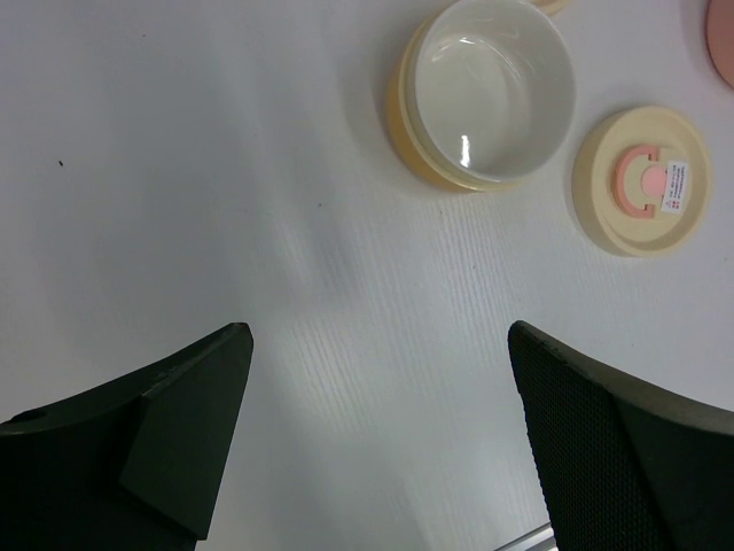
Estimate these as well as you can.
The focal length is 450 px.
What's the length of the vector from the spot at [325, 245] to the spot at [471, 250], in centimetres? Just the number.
10.6
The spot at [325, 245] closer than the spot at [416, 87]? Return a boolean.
False
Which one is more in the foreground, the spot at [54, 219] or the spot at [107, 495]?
spot at [107, 495]
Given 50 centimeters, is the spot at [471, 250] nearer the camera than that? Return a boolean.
True
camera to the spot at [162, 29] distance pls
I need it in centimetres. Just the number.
26.0
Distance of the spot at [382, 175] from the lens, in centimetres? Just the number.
30.1
